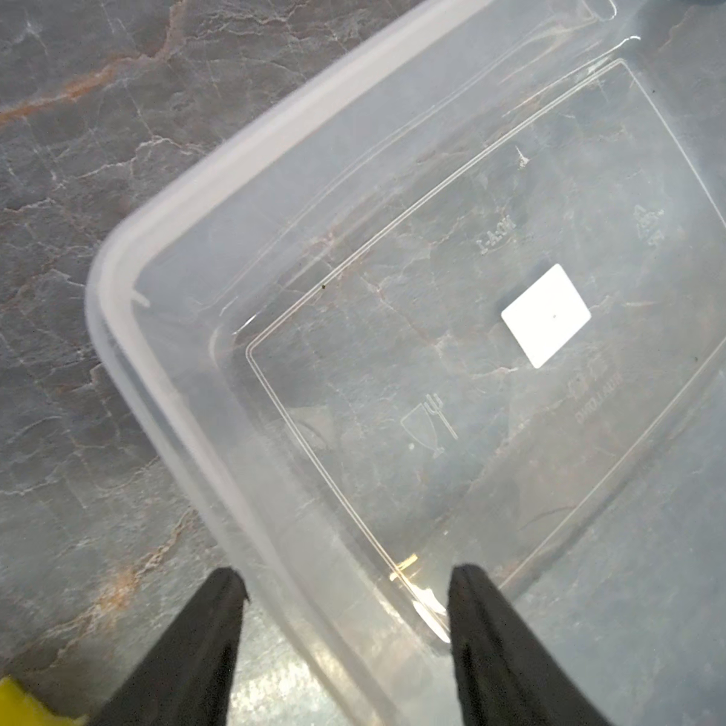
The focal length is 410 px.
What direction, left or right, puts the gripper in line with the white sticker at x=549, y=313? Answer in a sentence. The lateral correction needed for the white sticker at x=549, y=313 is to the right.
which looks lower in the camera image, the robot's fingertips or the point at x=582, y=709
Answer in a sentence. The point at x=582, y=709 is lower in the camera image.
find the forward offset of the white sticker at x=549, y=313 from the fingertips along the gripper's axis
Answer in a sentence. Ignoring sideways offset, the white sticker at x=549, y=313 is ahead of the fingertips along the gripper's axis by 4.8 in.
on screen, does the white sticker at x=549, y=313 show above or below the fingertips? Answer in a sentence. In the photo, the white sticker at x=549, y=313 is above the fingertips.
